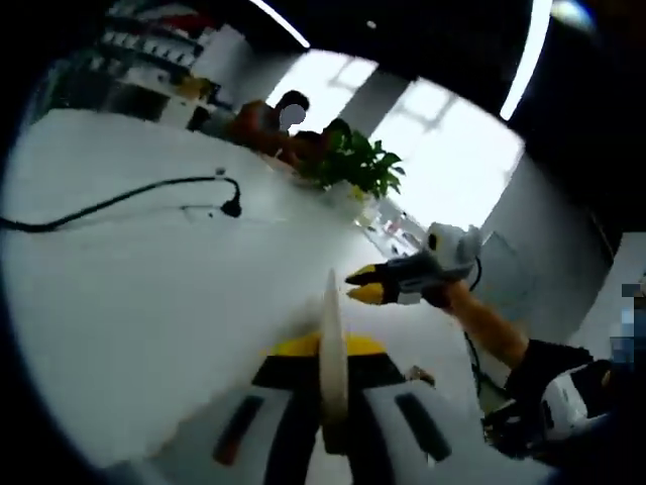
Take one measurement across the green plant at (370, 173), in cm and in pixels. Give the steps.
True span ≈ 36.5 cm
Edges: (326, 151), (399, 188)
Span in the image = √((399 − 326)² + (188 − 151)²) = 82 px
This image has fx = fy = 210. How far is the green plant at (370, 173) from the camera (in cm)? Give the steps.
Depth = focal length × true span ÷ span in the image = 210 × 36.5 ÷ 82 = 93.5 cm
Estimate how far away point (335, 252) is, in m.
0.488
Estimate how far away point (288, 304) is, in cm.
24.6
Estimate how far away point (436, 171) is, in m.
2.177
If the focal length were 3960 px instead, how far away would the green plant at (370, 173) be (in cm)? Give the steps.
Depth = focal length × true span ÷ span in the image = 3960 × 36.5 ÷ 82 = 1762.7 cm
